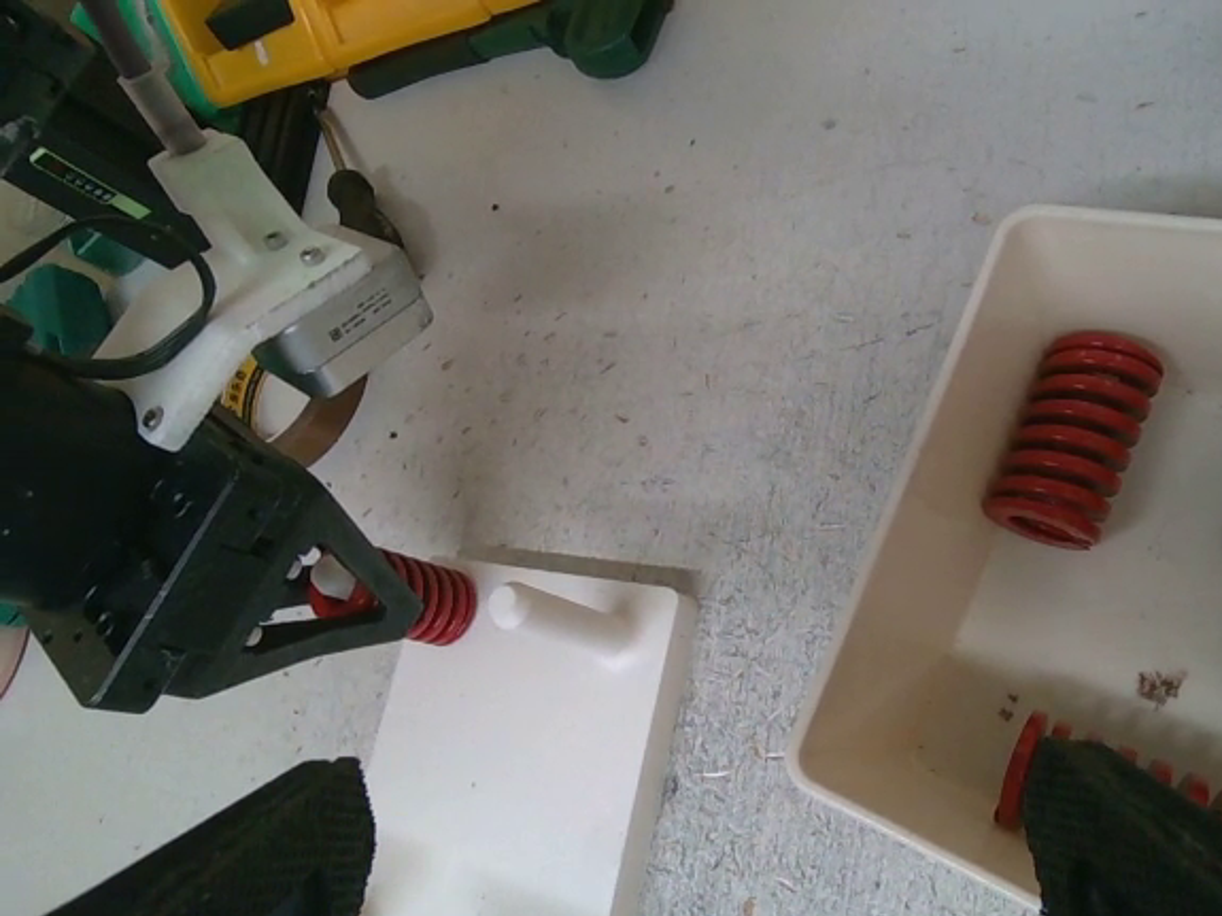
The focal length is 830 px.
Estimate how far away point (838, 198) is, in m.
0.30
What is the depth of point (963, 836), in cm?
17.5
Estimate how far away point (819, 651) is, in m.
0.25
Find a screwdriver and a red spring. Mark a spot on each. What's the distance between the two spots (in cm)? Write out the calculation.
Screwdriver: at (351, 192), depth ≈ 43.0 cm
Red spring: at (1097, 381), depth ≈ 21.1 cm
Offset across the image ≈ 30.8 cm
Depth offset = 43.0 − 21.1 = 21.9 cm
Straight-line distance = √(offset across the image² + depth offset²) = √(30.8² + 21.9²) = 37.8 cm
